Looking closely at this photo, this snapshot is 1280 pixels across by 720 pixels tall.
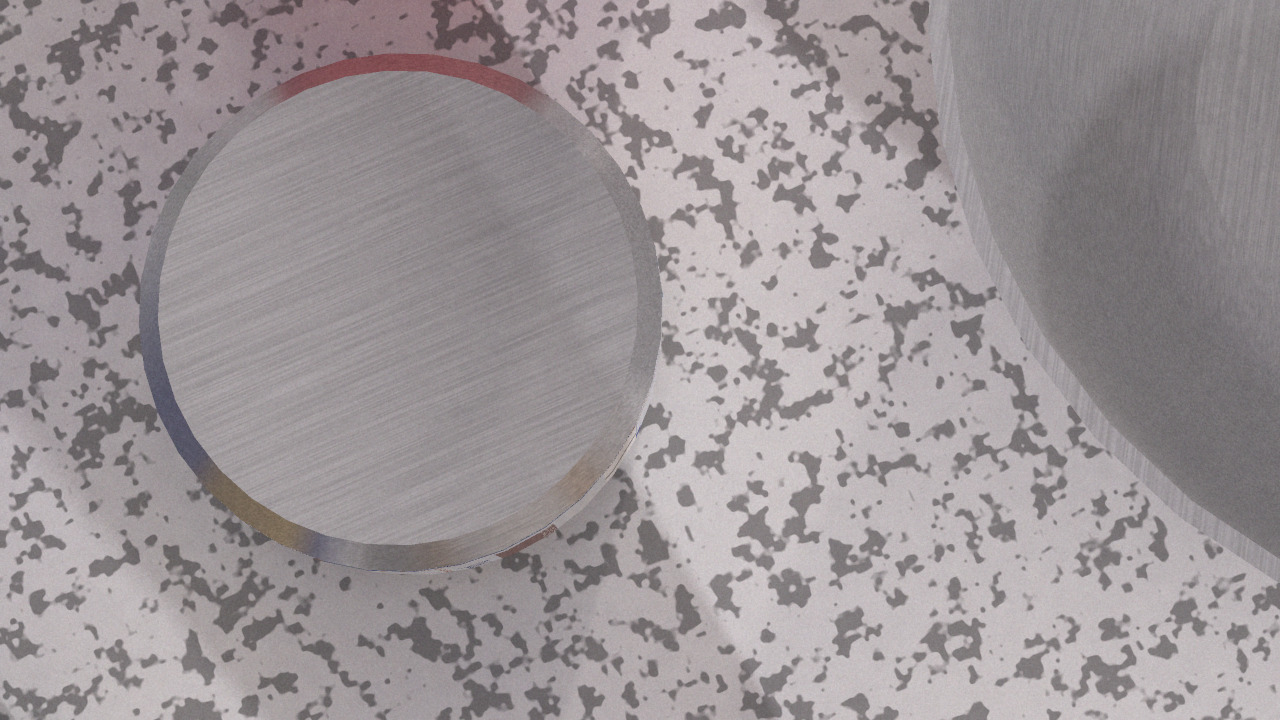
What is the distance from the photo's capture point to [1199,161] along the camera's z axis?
0.369 meters

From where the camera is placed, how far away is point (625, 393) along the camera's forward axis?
1.094 ft

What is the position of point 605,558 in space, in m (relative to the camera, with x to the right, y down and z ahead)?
(-0.006, 0.035, 0.364)

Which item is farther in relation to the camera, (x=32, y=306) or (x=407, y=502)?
(x=32, y=306)

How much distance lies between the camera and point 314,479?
0.331 meters

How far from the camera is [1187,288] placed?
363 millimetres

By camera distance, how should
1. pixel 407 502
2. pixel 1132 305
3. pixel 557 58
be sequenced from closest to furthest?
pixel 407 502 < pixel 1132 305 < pixel 557 58

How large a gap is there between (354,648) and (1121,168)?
158 mm

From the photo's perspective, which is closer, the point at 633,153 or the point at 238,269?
the point at 238,269

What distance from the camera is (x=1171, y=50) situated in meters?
0.370

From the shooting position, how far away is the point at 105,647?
0.362 m

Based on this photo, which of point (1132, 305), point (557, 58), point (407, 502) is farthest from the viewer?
point (557, 58)

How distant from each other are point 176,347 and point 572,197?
0.068m

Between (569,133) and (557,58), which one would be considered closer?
(569,133)

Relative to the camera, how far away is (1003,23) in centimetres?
34.2

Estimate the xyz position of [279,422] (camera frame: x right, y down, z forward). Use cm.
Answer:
(-5.7, 1.0, 33.2)

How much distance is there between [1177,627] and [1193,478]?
1.99 inches

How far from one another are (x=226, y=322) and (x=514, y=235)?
0.158ft

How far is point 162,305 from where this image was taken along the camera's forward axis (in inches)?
13.16

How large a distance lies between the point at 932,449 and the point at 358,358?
10.3cm

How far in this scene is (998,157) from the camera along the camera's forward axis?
33.5 centimetres

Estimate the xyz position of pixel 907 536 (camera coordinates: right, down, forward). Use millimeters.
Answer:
(47, 31, 365)

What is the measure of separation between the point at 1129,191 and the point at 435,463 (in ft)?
0.428
